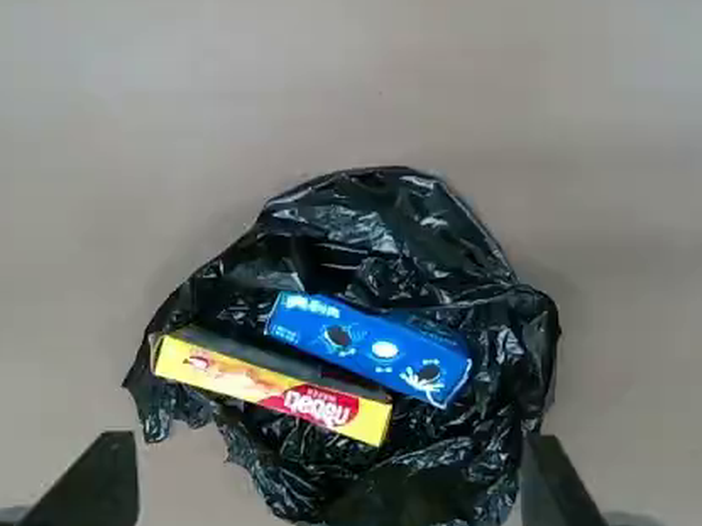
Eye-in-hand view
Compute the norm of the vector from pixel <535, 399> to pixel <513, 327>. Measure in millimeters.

Estimated: 68 mm.

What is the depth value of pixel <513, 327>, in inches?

It's about 23.0 in away.

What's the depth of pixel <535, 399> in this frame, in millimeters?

Close to 586 mm.

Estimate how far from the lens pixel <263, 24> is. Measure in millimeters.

Estimated at 564 mm.

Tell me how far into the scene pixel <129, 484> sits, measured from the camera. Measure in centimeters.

It's about 15.3 cm away.

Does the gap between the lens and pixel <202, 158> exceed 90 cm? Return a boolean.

false

